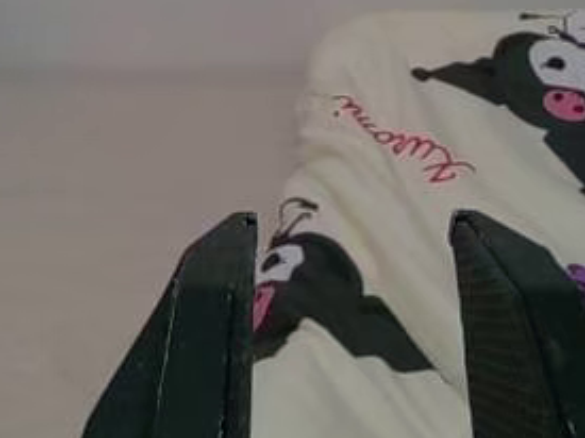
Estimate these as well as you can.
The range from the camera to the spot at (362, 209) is 25.9 inches.
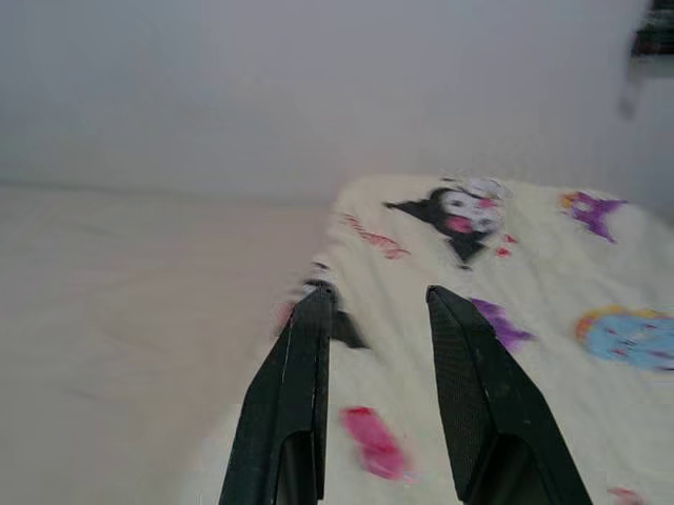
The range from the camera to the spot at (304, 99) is 34.7 inches.
